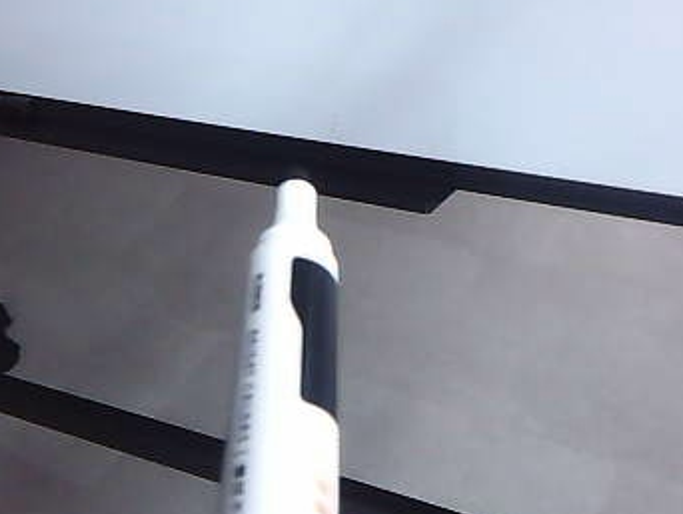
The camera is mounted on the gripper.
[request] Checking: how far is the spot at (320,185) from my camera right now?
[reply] 0.48 m.
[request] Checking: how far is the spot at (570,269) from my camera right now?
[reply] 1.43 m.
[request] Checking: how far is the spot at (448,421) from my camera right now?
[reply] 1.24 m.
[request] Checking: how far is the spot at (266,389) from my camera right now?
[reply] 0.12 m.
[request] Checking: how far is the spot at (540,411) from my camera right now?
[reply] 1.22 m.
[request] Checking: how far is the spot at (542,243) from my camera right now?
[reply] 1.49 m.
